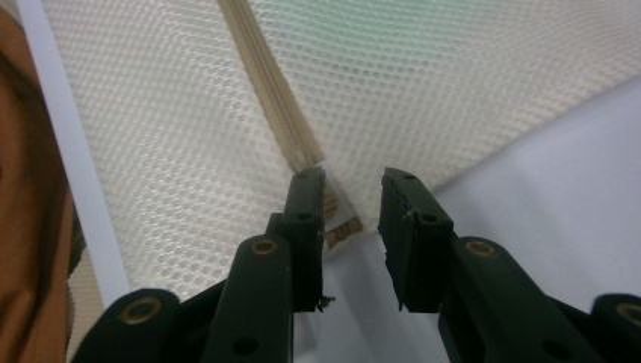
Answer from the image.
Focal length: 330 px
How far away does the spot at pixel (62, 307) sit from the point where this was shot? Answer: 19.2 cm
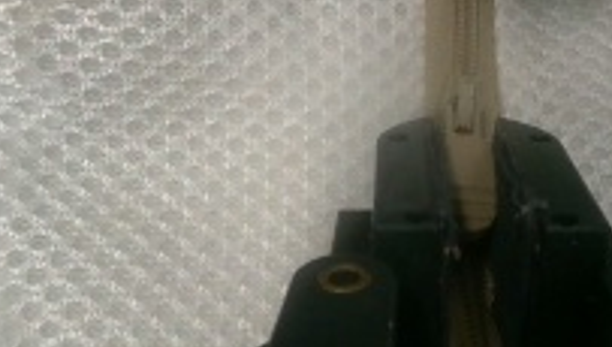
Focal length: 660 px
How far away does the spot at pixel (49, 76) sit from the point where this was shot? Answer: 12.1 cm
